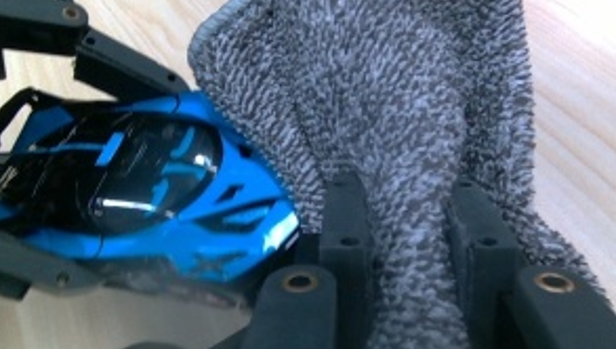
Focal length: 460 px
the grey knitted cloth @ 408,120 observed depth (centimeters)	10.0
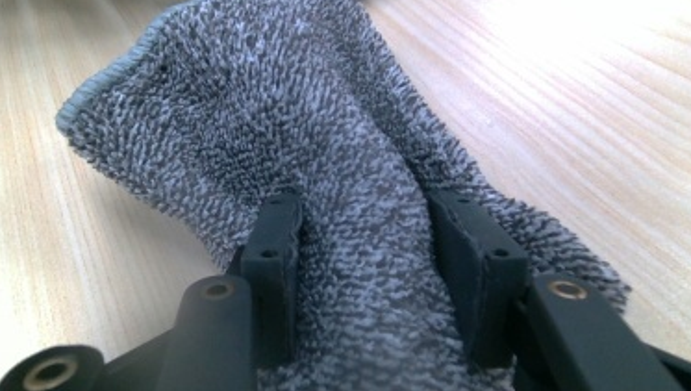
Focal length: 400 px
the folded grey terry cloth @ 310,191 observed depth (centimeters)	9.9
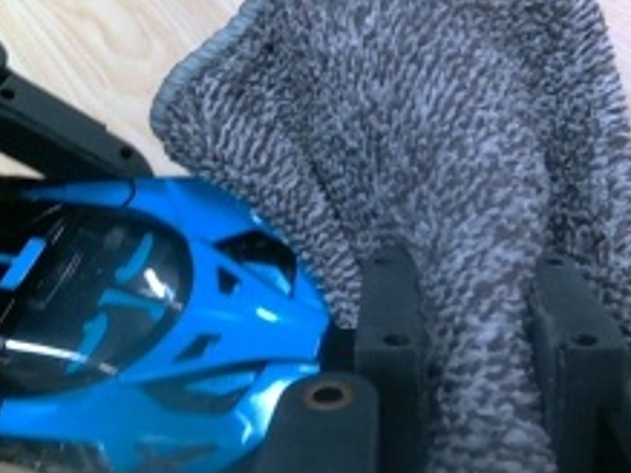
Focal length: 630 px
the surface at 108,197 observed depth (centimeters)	14.9
